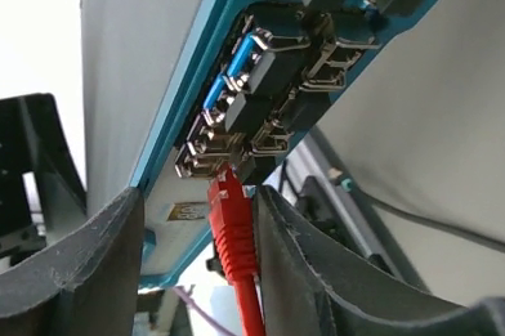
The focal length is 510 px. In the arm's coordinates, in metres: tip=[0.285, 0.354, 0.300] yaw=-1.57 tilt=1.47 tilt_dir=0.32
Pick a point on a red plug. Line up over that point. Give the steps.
Red plug: pixel (232, 224)
Where the gripper would land: (198, 193)
Gap right in the image ≈ 0.010 m
Gap up in the image ≈ -0.010 m
Image right, in the arm's axes = (cos(yaw), sin(yaw)) = (cos(-1.57), sin(-1.57)) = (0.001, -1.000)
Image up, in the arm's axes = (-sin(yaw), cos(yaw)) = (1.000, 0.001)
Move = gap right × image right + gap up × image up = 0.010 × (0.001, -1.000) + (-0.010) × (1.000, 0.001) = (-0.010, -0.010) m
Goal = tip + move = (0.285, 0.354) + (-0.010, -0.010) = (0.275, 0.344) m
Distance to move = √((-0.010)² + (-0.010)²) = 0.014 m
Lined up to begin with (within 0.02 m)? 0.014 < 0.02, so yes
